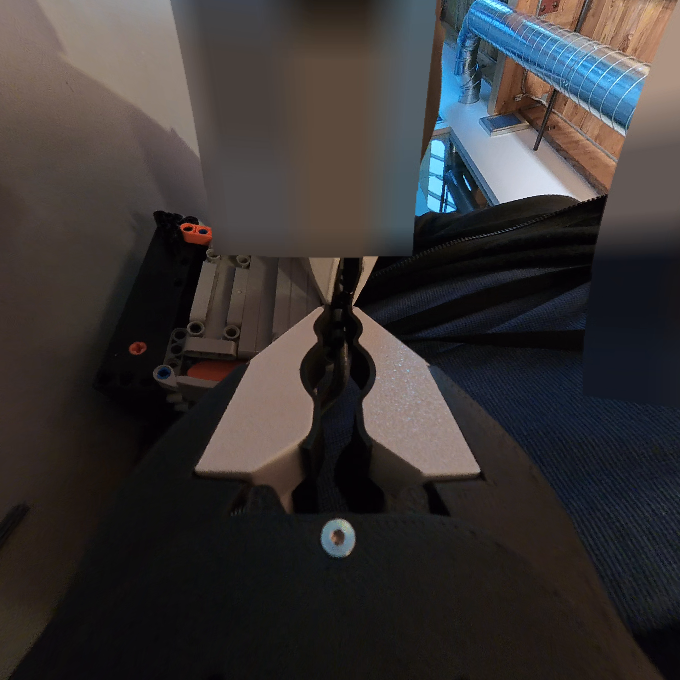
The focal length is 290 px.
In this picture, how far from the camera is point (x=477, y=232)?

0.289 m

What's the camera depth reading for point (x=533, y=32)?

2.193 m

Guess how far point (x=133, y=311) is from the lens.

0.141 m

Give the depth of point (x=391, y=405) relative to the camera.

0.080 m

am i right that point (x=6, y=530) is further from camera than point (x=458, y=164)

No

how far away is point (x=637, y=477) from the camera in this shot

0.134 m

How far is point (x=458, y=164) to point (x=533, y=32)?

1.653 m

